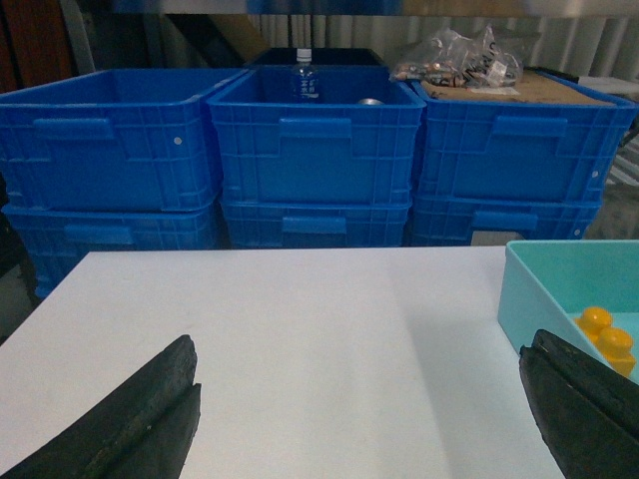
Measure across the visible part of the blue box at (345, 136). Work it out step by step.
Real size ≈ 28.8 cm
Endpoints: (219, 136), (414, 136)
Size in pixels = 414 − 219 = 195 px
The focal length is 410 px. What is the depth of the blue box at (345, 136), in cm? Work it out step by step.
Distance = focal length × real size ÷ size in pixels = 410 × 28.8 ÷ 195 = 60.6 cm
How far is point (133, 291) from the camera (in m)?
0.533
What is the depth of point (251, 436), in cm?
35.0
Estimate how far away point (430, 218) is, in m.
0.701
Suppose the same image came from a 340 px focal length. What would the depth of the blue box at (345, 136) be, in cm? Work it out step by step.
Distance = focal length × real size ÷ size in pixels = 340 × 28.8 ÷ 195 = 50.2 cm
